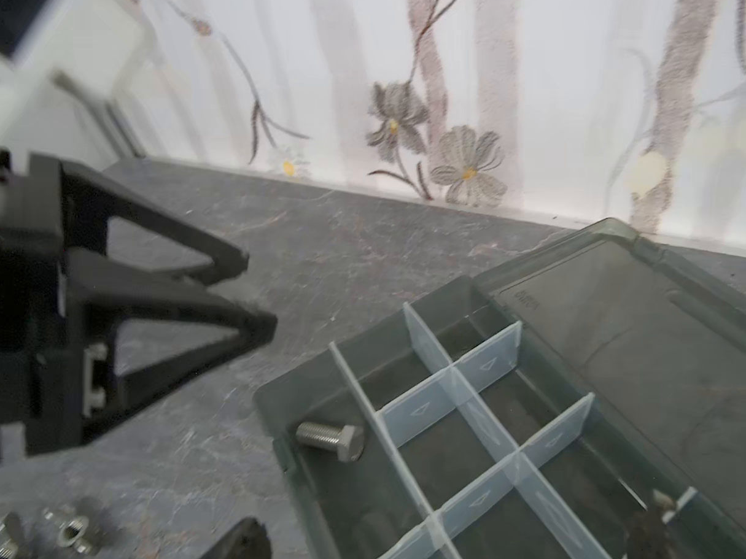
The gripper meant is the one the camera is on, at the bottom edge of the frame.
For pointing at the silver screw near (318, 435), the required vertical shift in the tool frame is down.
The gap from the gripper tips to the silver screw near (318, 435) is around 0.240 m.
